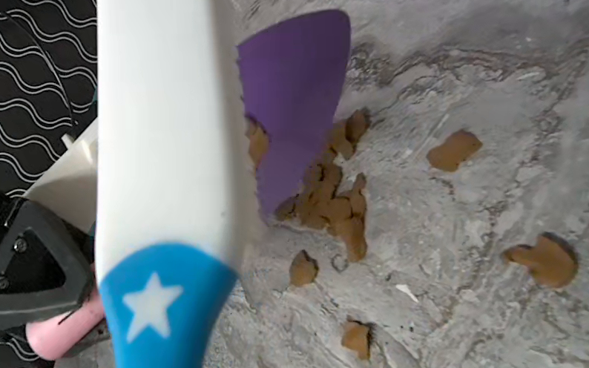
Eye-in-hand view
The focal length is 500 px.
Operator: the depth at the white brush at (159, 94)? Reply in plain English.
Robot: Estimated at 110 millimetres.
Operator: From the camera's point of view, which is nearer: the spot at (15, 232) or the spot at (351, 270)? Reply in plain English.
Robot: I'd say the spot at (15, 232).
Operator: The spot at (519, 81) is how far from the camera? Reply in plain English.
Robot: It's 304 millimetres away.
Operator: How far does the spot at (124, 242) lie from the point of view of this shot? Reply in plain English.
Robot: Maybe 99 millimetres.
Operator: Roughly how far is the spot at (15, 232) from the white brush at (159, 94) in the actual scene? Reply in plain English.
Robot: About 188 millimetres, straight-line.
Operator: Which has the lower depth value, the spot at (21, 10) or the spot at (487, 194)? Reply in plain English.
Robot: The spot at (487, 194) sits closer.
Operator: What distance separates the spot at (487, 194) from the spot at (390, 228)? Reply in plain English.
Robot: My estimate is 57 millimetres.
